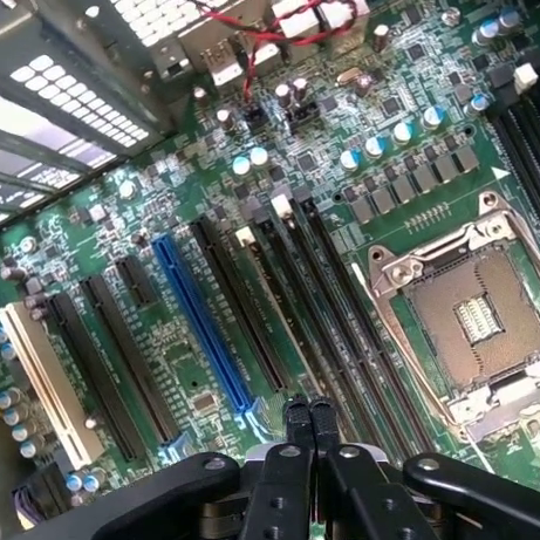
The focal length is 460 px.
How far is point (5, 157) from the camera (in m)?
0.172
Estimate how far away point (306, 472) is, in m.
0.101
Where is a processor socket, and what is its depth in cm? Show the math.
Pixel: (473, 307)
Edge pixels: (451, 262), (506, 375)
Apparent size = sqrt((506 - 451)**2 + (375 - 262)**2) = 126 px
True size ~ 5.8 cm
Depth = focal length * true size / apparent size = 460 * 5.8 / 126 = 21.2 cm
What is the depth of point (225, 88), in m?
0.208
